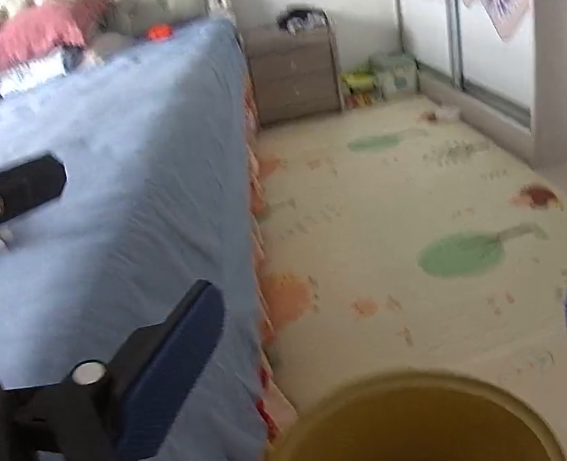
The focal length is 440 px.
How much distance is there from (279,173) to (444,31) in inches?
36.55

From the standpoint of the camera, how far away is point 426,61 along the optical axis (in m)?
1.900

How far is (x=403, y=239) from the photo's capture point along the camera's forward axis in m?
1.068

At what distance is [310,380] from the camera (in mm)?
782

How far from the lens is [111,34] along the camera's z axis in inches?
69.75

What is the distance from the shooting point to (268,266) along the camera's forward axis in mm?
1103

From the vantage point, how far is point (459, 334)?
2.547 ft

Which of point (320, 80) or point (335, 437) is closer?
point (335, 437)

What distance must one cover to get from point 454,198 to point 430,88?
0.937 meters

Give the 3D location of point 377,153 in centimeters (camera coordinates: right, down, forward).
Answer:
(33.6, -27.6, 152.4)

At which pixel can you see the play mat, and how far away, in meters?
(466,238), 1.006 meters

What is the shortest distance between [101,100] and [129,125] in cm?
24.5

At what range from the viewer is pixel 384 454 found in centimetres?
50.4

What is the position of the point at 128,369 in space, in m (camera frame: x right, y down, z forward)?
(-0.033, 0.029, 0.082)

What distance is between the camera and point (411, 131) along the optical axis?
5.314 ft

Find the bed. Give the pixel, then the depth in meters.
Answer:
(111,181), 0.403 meters

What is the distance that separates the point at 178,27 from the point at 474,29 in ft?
4.327

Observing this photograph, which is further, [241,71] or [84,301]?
[241,71]

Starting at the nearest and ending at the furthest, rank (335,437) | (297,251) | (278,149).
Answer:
(335,437) → (297,251) → (278,149)
